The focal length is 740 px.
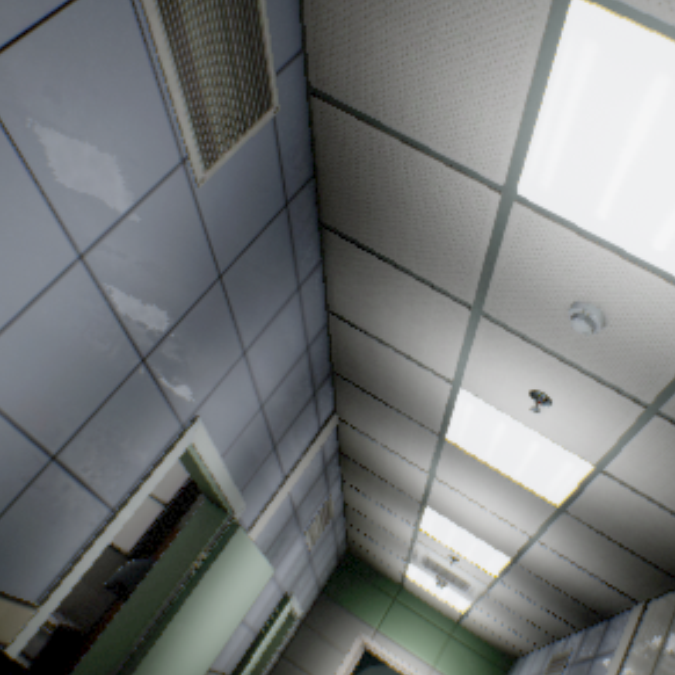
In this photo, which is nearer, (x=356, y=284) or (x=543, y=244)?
(x=543, y=244)

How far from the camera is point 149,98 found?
2407 millimetres

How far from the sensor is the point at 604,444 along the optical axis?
161 inches

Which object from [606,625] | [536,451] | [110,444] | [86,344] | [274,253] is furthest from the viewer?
[606,625]

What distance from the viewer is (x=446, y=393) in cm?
487

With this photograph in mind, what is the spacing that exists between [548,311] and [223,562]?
3.33 m

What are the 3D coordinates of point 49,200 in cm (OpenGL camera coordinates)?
(-82, 41, -231)

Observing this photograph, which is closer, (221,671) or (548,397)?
(548,397)

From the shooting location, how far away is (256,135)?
120 inches

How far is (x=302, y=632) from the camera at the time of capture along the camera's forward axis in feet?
38.4

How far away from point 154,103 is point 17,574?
209cm

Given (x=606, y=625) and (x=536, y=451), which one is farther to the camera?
(x=606, y=625)

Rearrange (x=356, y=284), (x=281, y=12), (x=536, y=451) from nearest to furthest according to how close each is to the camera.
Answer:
(x=281, y=12) < (x=356, y=284) < (x=536, y=451)

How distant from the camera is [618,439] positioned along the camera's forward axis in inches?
157

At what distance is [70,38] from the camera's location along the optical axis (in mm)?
2024

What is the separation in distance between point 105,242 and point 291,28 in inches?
41.8

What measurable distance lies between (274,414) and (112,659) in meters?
1.77

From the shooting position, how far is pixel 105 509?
3804 mm

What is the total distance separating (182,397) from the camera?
384 centimetres

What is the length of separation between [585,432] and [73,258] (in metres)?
2.86

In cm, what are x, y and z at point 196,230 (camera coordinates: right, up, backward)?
(-54, 44, -308)

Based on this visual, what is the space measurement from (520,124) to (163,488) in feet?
14.0

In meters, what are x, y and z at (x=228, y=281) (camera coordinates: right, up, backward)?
(-0.48, 0.28, -3.57)
